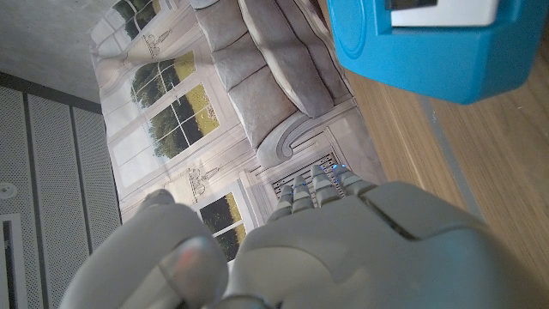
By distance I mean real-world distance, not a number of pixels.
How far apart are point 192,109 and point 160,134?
148 mm

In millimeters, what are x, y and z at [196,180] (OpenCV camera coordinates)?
(-247, 63, 631)

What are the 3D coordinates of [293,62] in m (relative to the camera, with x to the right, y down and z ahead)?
(0.069, -0.269, 0.572)

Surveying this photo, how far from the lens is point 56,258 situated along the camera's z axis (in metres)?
1.038

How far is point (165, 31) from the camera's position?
77.0cm

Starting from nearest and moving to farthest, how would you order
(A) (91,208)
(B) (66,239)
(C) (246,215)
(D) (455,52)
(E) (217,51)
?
(D) (455,52)
(C) (246,215)
(E) (217,51)
(B) (66,239)
(A) (91,208)

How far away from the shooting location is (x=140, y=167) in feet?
2.268

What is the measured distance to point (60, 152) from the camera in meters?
1.215

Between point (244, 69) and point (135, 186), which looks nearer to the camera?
point (244, 69)

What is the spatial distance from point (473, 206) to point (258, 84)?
525 millimetres

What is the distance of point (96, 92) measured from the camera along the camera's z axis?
144.7 centimetres

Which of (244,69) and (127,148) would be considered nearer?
(244,69)

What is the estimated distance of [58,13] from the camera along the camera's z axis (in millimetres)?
907

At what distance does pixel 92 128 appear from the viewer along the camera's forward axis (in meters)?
1.431

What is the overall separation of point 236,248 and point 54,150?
1.428 meters

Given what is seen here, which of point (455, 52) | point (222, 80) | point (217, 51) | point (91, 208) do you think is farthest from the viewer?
point (91, 208)

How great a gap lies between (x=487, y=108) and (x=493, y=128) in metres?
0.017

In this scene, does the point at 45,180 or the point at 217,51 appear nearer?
the point at 217,51

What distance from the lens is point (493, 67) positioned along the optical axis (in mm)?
84

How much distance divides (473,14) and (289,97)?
0.494 m

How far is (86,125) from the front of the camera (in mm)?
1403

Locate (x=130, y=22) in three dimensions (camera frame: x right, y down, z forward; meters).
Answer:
(-0.595, -0.537, 0.813)

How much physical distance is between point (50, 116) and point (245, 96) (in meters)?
1.487
